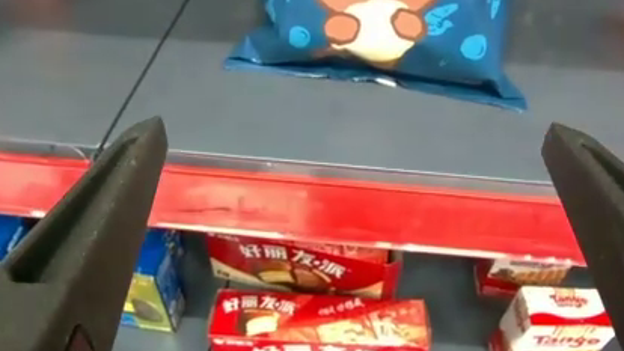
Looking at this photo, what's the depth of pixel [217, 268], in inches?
26.9

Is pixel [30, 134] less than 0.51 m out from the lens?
yes

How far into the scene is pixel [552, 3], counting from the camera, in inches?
17.0

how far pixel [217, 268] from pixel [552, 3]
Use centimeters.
51.2

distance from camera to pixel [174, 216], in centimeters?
30.5

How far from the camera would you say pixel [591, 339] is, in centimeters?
52.9

